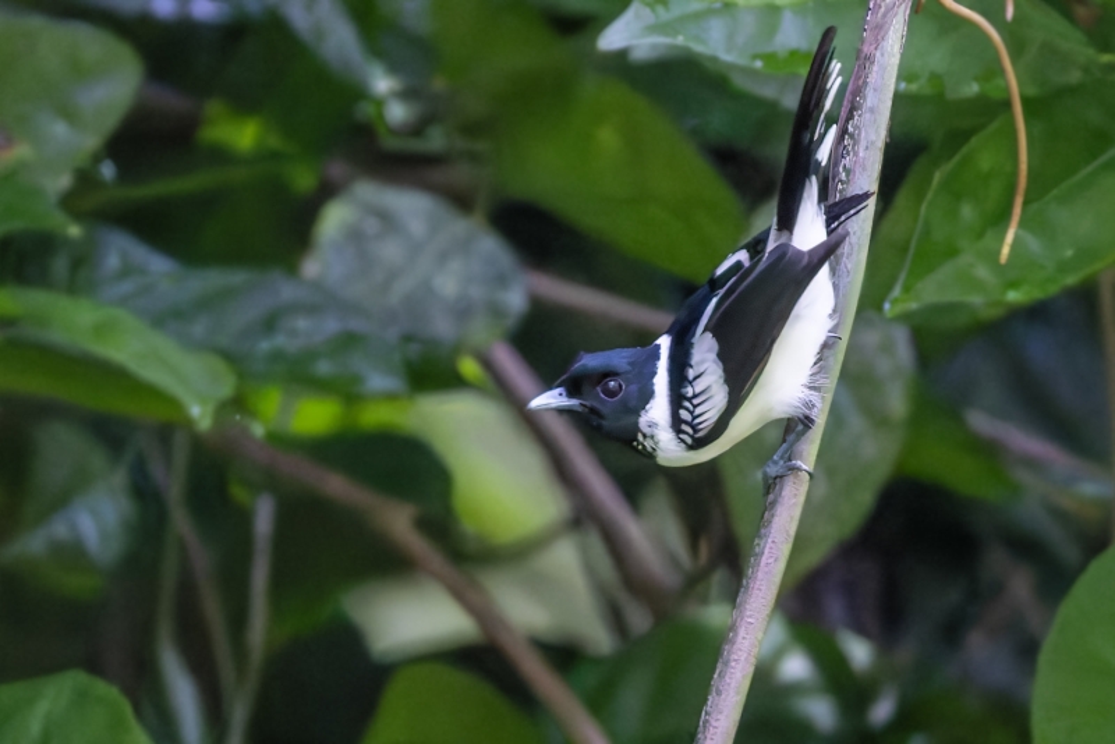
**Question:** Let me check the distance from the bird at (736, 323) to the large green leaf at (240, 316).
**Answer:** around 22.2 centimetres

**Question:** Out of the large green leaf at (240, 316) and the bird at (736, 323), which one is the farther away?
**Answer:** the large green leaf

